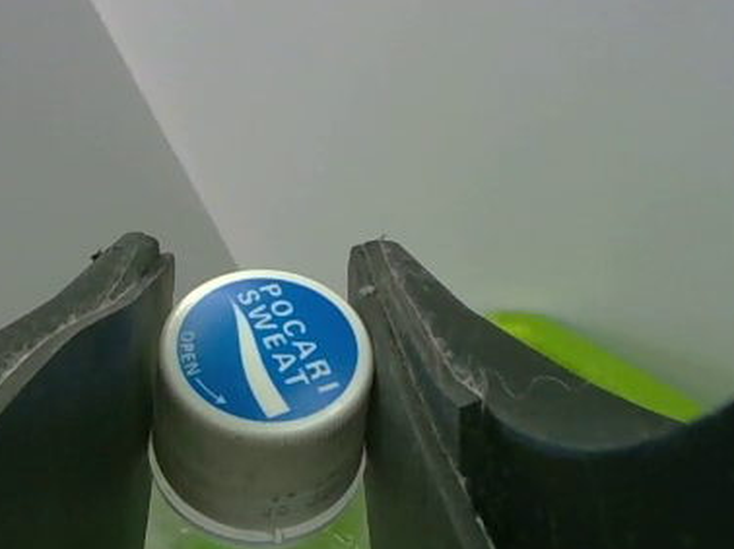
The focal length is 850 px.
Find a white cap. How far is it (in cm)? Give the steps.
Position in the image: (266, 354)
Opposite edges: (245, 544), (276, 272)
Size in pixels = sqrt((276 - 245)^2 + (544 - 272)^2) = 274 px
Real size: about 3.8 cm
Depth = focal length * real size / size in pixels = 850 * 3.8 / 274 = 11.8 cm
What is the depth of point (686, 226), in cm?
35.8
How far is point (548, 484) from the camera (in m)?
0.05
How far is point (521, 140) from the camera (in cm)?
39.7
